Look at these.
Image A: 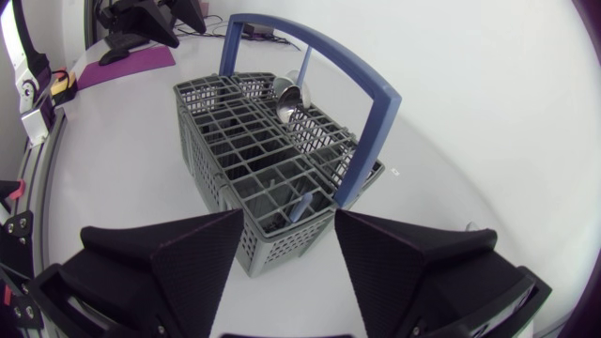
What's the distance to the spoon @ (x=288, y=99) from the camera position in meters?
Roughly 0.207m.
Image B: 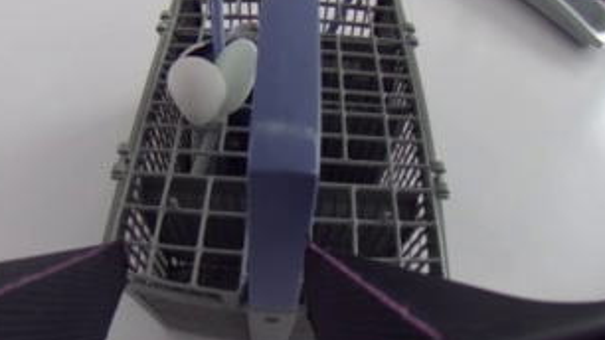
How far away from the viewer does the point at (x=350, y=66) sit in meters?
I'd say 0.252m.
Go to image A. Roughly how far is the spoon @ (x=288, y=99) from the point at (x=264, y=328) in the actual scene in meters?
Just about 0.237m.
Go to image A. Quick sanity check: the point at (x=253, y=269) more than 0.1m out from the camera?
yes
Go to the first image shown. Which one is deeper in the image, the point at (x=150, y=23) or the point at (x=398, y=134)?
The point at (x=398, y=134) is the farther one.
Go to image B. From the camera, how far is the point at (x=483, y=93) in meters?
The depth is 0.403m.
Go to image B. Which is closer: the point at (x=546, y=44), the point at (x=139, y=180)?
Going with the point at (x=139, y=180).
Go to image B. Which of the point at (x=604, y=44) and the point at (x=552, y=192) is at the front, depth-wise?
That would be the point at (x=552, y=192).
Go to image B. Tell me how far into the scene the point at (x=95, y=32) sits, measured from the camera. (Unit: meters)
Its depth is about 0.411m.
